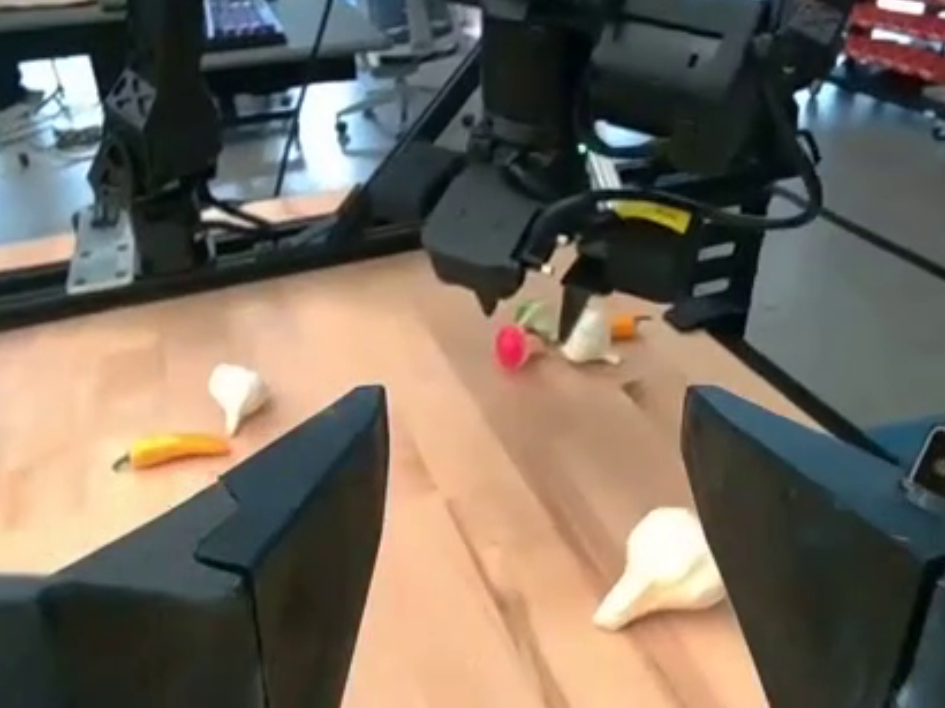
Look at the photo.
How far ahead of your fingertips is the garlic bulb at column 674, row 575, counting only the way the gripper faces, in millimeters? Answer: 168
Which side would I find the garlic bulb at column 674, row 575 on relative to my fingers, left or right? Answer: right
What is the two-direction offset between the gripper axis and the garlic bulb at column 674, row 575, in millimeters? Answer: 77 to the right; 167 down
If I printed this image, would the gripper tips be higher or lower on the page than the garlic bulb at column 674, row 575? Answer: higher
